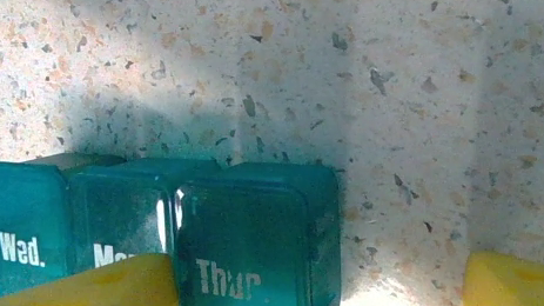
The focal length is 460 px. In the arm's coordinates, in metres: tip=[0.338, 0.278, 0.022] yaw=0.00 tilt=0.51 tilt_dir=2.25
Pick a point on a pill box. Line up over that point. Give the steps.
Pill box: at (252, 271)
Spot straight below the gripper: (318, 275)
Gap right in the image ≈ -0.009 m
Gap up in the image ≈ 0.004 m
Image right, in the arm's axes = (cos(yaw), sin(yaw)) = (cos(0.00), sin(0.00)) = (1.000, 0.000)
Image up, in the arm's axes = (-sin(yaw), cos(yaw)) = (0.000, 1.000)
Move = gap right × image right + gap up × image up = -0.009 × (1.000, 0.000) + 0.004 × (0.000, 1.000) = (-0.009, 0.004) m
New position = tip + move = (0.338, 0.278) + (-0.009, 0.004) = (0.329, 0.282) m
Distance to move = √((-0.009)² + 0.004²) = 0.010 m
Already lined up (within 0.02 m)? 0.010 < 0.02, so yes
